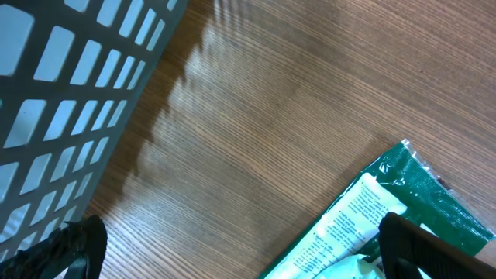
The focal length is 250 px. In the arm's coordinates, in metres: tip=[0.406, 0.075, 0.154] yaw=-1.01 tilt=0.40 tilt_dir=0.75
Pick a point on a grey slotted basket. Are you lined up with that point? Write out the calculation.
Grey slotted basket: pixel (63, 92)
Spot straight below the gripper: (261, 162)
Offset right in the picture ≈ -0.112 m
Offset up in the picture ≈ 0.057 m
Picture right, in the arm's axes = (cos(yaw), sin(yaw)) = (cos(-1.01), sin(-1.01)) = (0.532, -0.847)
Picture up, in the arm's axes = (-sin(yaw), cos(yaw)) = (0.847, 0.532)
Move = offset right * picture right + offset up * picture up = -0.112 * (0.532, -0.847) + 0.057 * (0.847, 0.532) = (-0.011, 0.125) m
Target = tip + move = (0.406, 0.075) + (-0.011, 0.125) = (0.395, 0.200) m
Length of the move = sqrt((-0.011)^2 + 0.125^2) = 0.125 m
Lined up (within 0.02 m)? 0.125 >= 0.02, so no
